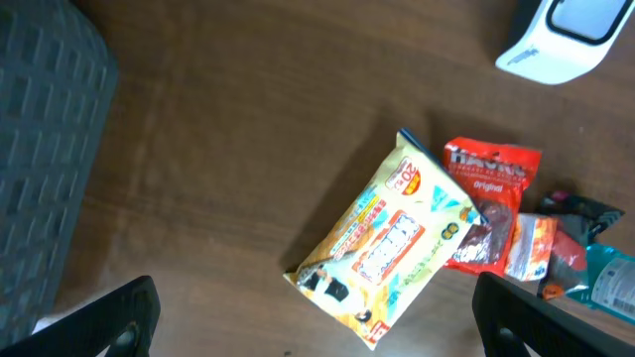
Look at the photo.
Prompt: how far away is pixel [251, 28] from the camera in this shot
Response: approx. 366 millimeters

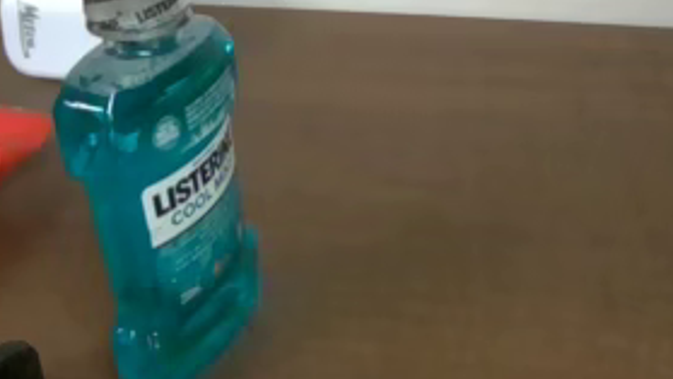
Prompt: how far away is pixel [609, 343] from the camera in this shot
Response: approx. 328 millimeters

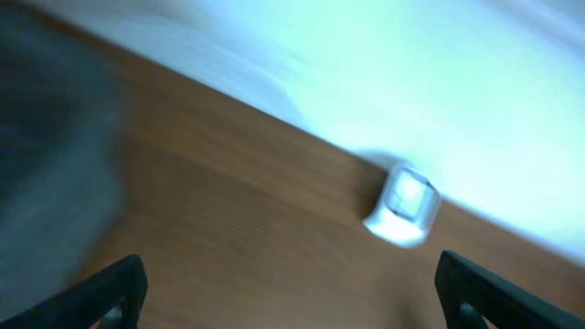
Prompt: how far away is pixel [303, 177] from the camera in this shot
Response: approx. 580 millimeters

